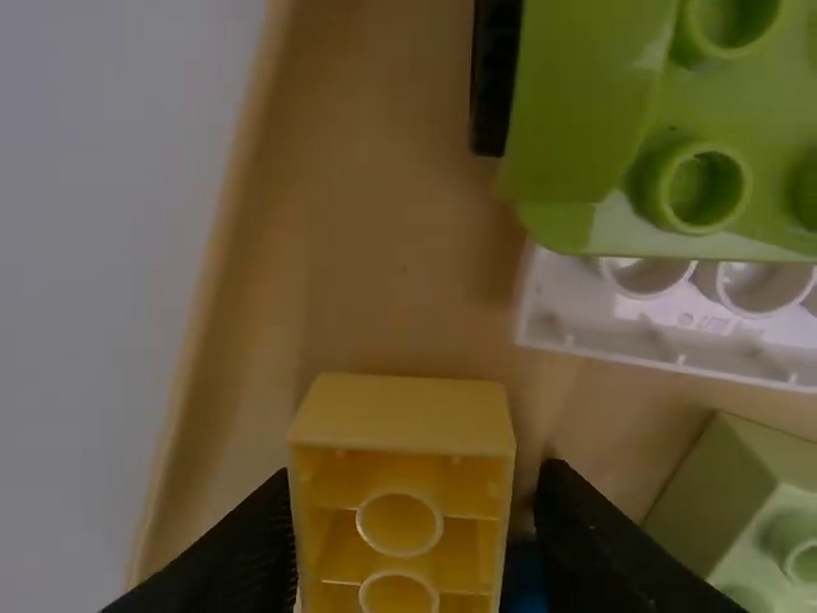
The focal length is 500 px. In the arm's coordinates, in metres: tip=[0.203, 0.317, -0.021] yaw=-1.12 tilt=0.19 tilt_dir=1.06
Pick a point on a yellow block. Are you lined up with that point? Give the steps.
Yellow block: pixel (398, 479)
Going straight down, the gripper lands at: (422, 492)
Error right in the image: about -0.002 m
Error up in the image: about 0.015 m
Image right, in the arm's axes = (cos(yaw), sin(yaw)) = (cos(-1.12), sin(-1.12)) = (0.436, -0.900)
Image up, in the arm's axes = (-sin(yaw), cos(yaw)) = (0.900, 0.436)
Move = error right * image right + error up * image up = -0.002 * (0.436, -0.900) + 0.015 * (0.900, 0.436) = (0.013, 0.008) m
New position = tip + move = (0.203, 0.317) + (0.013, 0.008) = (0.216, 0.325) m
Distance to move = sqrt(0.013^2 + 0.008^2) = 0.015 m
Lined up (within 0.02 m)? 0.015 < 0.02, so yes
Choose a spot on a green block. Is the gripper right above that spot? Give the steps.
Green block: pixel (614, 114)
Going straight down, the gripper lands at: (422, 492)
Error right in the image: about 0.023 m
Error up in the image: about 0.066 m
Image right, in the arm's axes = (cos(yaw), sin(yaw)) = (cos(-1.12), sin(-1.12)) = (0.436, -0.900)
Image up, in the arm's axes = (-sin(yaw), cos(yaw)) = (0.900, 0.436)
Move = error right * image right + error up * image up = 0.023 * (0.436, -0.900) + 0.066 * (0.900, 0.436) = (0.069, 0.008) m
New position = tip + move = (0.203, 0.317) + (0.069, 0.008) = (0.272, 0.325) m
Distance to move = sqrt(0.069^2 + 0.008^2) = 0.069 m
Lined up (within 0.02 m)? 0.069 >= 0.02, so no
